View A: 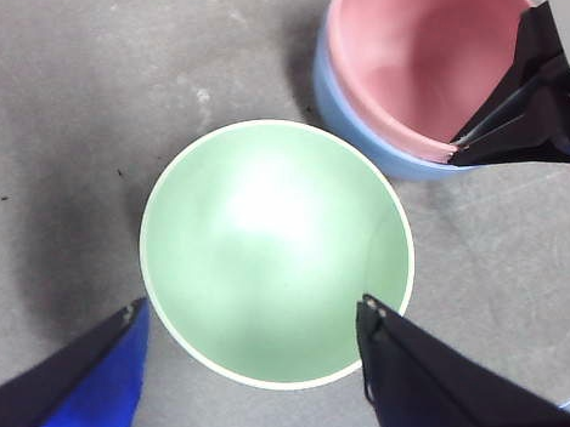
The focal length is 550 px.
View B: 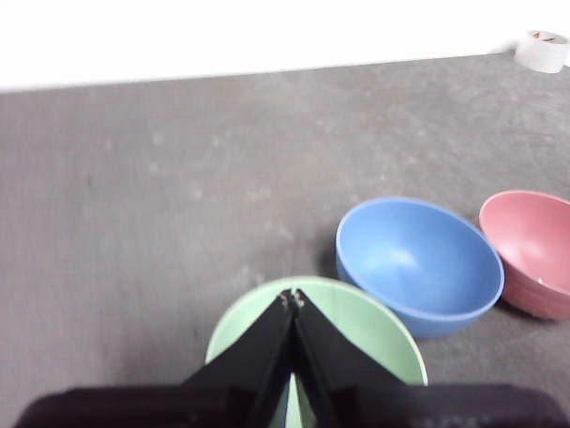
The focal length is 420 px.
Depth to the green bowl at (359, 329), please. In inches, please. 13.5 inches, roughly.
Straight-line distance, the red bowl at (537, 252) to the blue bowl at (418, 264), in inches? Looks like 5.8 inches.
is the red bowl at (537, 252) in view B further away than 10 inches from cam Yes
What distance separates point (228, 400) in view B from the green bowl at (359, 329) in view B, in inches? It's about 11.9 inches.
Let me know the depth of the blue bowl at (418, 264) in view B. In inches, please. Around 17.5 inches.
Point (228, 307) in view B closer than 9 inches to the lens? No
